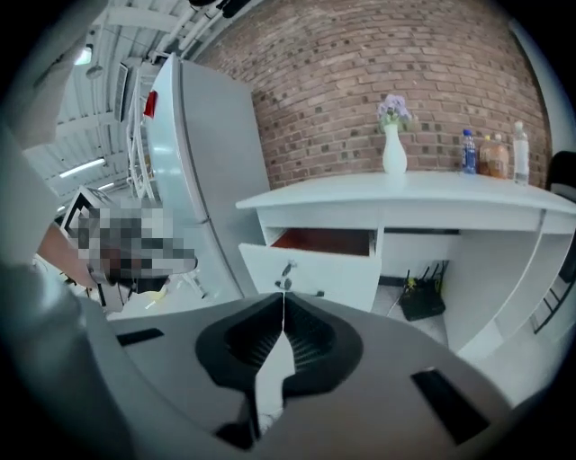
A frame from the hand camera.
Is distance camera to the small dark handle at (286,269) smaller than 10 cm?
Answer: No.
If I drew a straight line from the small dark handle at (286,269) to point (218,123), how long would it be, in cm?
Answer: About 72.5 cm.
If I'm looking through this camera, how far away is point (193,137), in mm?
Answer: About 430 mm.
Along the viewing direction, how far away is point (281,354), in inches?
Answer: About 21.8 in.
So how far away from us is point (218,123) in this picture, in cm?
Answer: About 52.3 cm.
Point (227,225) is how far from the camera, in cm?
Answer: About 61.8 cm.
